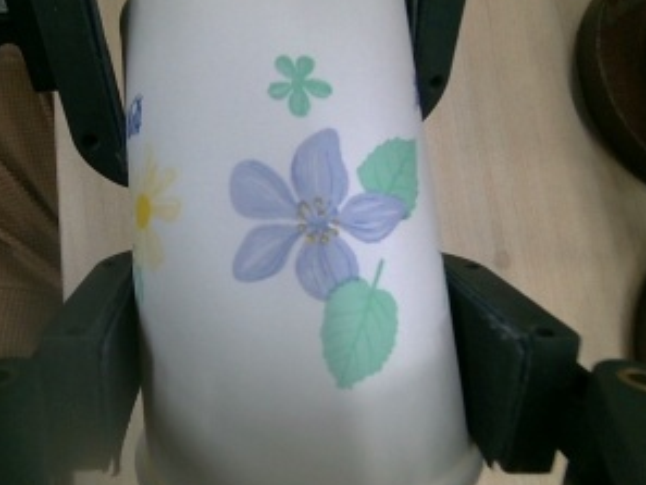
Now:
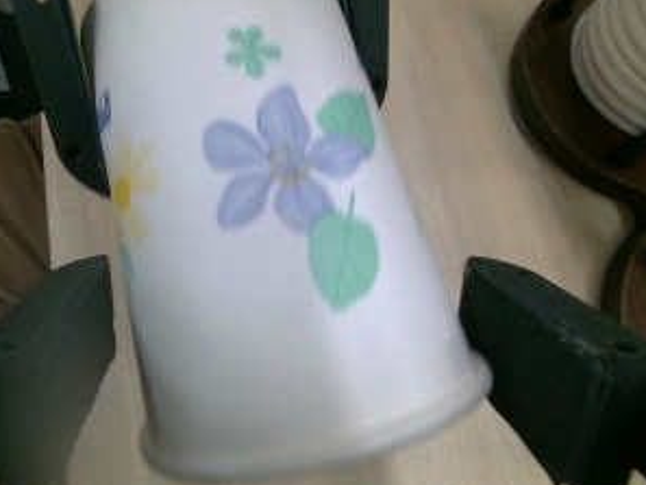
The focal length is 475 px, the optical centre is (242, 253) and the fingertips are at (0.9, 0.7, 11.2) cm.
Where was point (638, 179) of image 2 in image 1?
out of view
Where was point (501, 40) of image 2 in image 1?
[571, 3]
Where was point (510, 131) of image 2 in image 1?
[566, 111]
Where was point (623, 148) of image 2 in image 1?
out of view
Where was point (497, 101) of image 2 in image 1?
[557, 75]
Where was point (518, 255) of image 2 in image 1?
[557, 248]
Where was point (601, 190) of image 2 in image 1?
out of view
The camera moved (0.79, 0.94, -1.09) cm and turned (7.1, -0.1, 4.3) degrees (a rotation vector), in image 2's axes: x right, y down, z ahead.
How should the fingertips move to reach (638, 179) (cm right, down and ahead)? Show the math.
Match in image 1: out of view, so can't triangulate
Depth by eye ≈ 16.2 cm
Right of the camera ≈ 13.7 cm
Down from the camera ≈ -2.6 cm
From the fingertips = (right, down, depth) - fingertips = (13.7, -2.6, 16.2) - (0.9, 0.7, 11.2) = (12.8, -3.3, 5.0) cm
Between the fingers? no
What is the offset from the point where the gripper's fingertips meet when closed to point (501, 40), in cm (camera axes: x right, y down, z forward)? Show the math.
Match in image 1: (571, 3)
Lens distortion: small
With the camera's turn undone = (571, 3) rotated by (-7.1, 0.1, -4.3) degrees = (537, 52)
Parallax in x = 537 - 501 = 36 px
Pixels from centre = 537 - 242 = 295 px
Depth = (focal length × move right - pixels from centre × move ahead) / parallax = (475 × 0.79 - 295 × (-1.09)) / 36 = (375.25 - (-321.55)) / 36 = 696.8 / 36 = 19.4 cm
Right of the camera ≈ 10.7 cm
Down from the camera ≈ -8.8 cm
From the fingertips = (right, down, depth) - fingertips = (10.7, -8.8, 19.4) - (0.9, 0.7, 11.2) = (9.8, -9.5, 8.2) cm
Between the fingers? no
